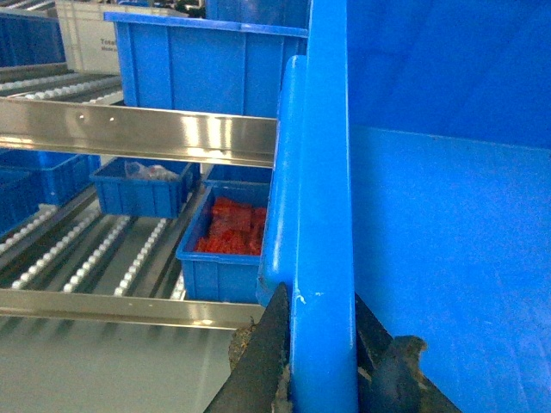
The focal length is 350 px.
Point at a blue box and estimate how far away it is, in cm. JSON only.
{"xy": [123, 195], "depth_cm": 131.2}
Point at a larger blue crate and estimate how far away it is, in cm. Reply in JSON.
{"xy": [195, 64], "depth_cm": 59.6}
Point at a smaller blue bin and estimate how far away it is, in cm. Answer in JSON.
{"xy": [215, 277], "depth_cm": 92.7}
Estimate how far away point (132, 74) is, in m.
0.597
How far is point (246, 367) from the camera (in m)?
0.068
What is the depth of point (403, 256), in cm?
26.1
